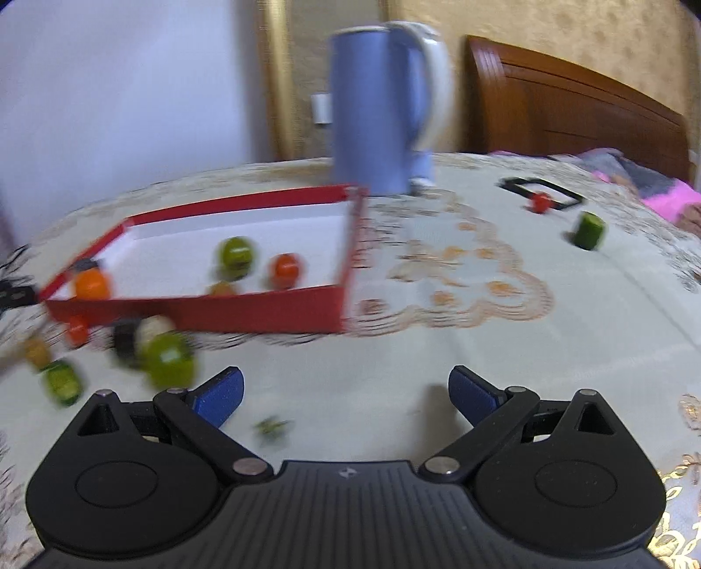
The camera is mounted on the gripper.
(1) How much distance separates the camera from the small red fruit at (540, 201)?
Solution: about 13.3 inches
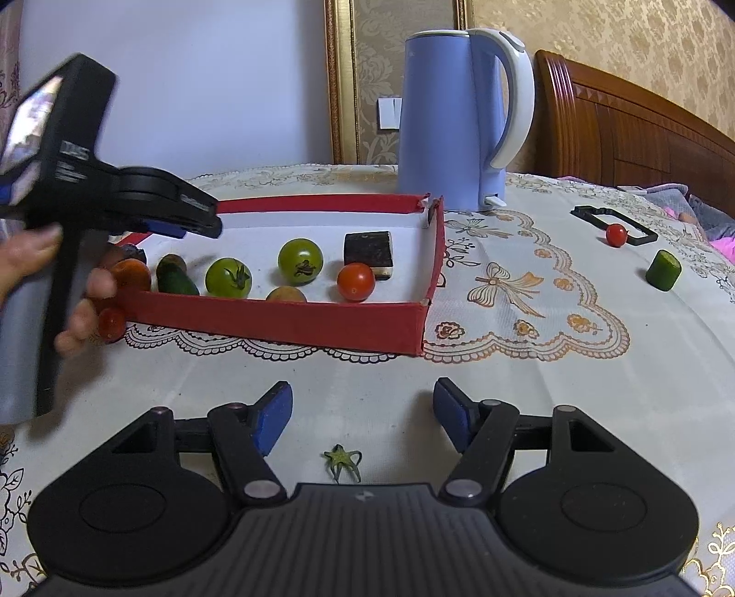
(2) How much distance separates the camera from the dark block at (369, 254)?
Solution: about 9.6 inches
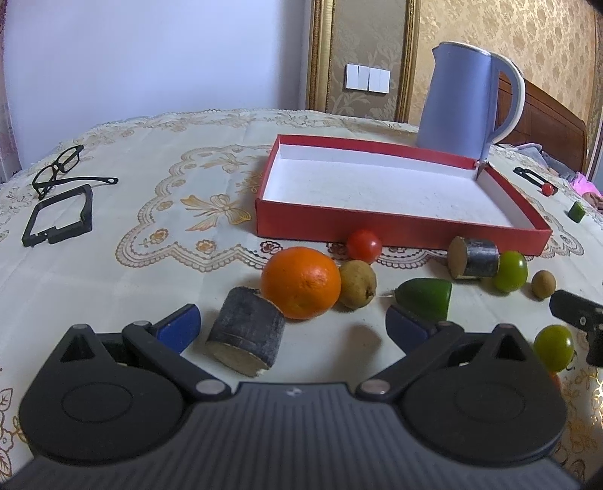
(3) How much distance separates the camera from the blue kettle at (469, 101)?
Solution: about 14.9 inches
